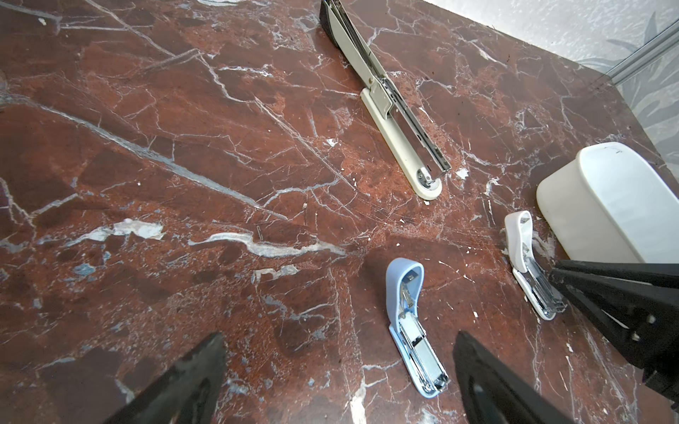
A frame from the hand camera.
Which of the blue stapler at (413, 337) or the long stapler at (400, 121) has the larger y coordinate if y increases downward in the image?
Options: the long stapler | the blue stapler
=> the blue stapler
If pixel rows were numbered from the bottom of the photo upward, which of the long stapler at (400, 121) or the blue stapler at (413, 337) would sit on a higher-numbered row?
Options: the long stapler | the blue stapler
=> the long stapler
